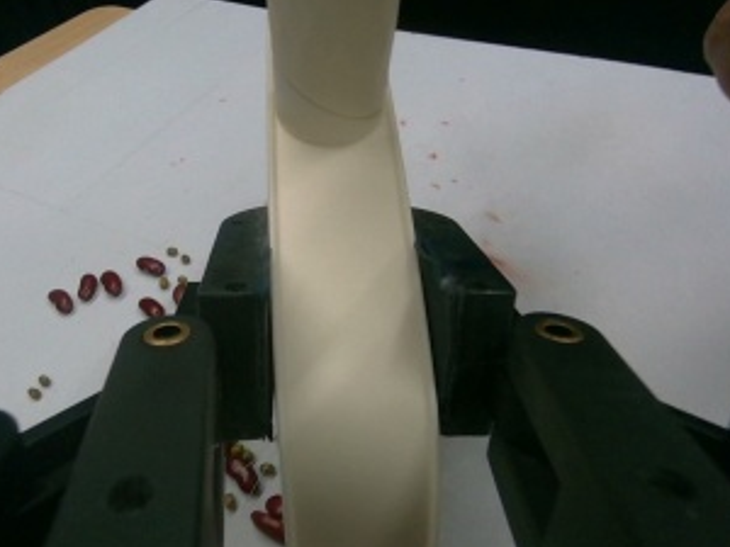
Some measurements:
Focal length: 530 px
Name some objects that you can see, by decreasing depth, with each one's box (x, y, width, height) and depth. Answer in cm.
- red kidney bean: [100, 270, 24, 27], 25.4 cm
- red kidney bean: [78, 272, 22, 29], 25.2 cm
- red kidney bean: [49, 289, 24, 27], 24.8 cm
- red kidney bean: [226, 457, 34, 39], 18.6 cm
- red kidney bean: [251, 511, 34, 34], 17.5 cm

